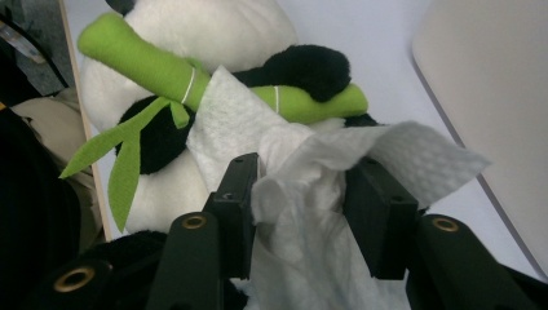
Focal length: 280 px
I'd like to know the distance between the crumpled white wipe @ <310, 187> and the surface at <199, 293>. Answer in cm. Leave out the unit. 5.3
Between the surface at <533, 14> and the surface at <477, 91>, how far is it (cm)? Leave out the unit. 5.7
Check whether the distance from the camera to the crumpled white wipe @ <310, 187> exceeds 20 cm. no
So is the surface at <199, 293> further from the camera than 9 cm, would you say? no
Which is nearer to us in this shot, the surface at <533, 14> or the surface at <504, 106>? surface at <533, 14>
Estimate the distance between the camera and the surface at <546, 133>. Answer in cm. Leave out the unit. 15.9
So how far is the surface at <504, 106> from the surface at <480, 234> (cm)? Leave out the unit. 9.6
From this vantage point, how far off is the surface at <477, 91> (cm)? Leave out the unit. 19.5
